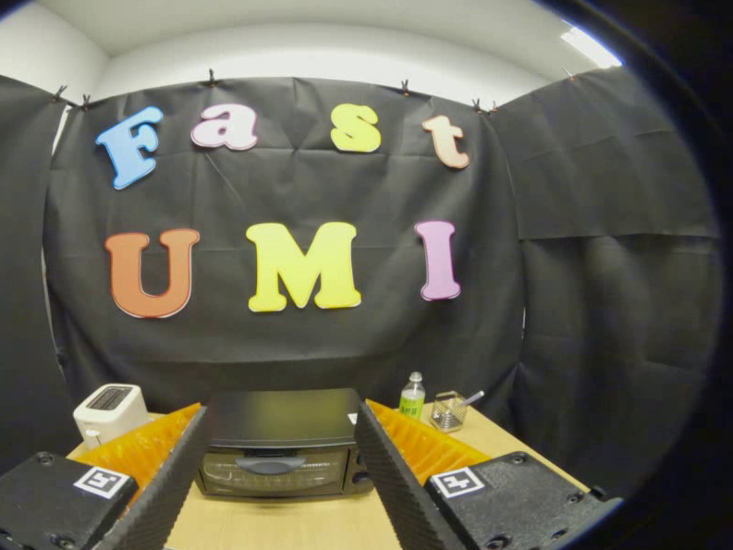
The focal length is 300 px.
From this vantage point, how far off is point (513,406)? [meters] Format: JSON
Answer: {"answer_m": 1.060}
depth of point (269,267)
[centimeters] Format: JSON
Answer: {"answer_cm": 85.8}
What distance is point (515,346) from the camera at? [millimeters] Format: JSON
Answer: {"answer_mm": 1092}
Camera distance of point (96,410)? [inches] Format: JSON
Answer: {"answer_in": 14.1}
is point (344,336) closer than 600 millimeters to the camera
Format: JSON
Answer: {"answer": false}
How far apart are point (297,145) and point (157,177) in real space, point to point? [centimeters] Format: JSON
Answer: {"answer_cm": 49.4}
